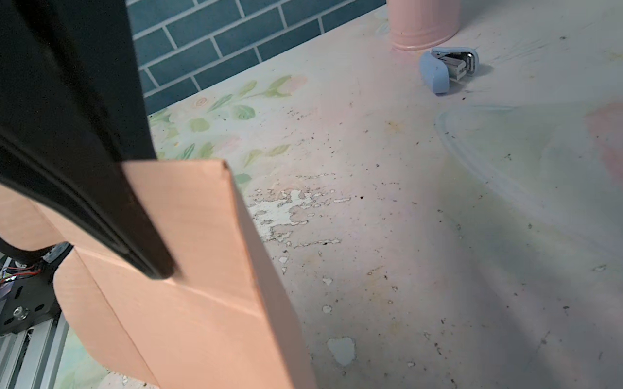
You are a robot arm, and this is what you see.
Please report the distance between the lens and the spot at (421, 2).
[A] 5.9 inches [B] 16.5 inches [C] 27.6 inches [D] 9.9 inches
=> B
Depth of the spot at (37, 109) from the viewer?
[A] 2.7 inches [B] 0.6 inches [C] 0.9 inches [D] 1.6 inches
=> A
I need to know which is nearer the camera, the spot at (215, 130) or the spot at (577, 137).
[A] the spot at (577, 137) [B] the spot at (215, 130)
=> A
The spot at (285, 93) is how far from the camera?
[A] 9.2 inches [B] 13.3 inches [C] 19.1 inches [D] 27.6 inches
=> C
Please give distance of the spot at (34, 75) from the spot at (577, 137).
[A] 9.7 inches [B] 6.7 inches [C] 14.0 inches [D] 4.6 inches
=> C
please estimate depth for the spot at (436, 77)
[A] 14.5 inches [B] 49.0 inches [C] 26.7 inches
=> A
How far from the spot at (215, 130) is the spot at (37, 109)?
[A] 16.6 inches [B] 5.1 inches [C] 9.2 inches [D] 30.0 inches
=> A
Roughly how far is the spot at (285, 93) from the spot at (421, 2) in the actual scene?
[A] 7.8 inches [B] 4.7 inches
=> A
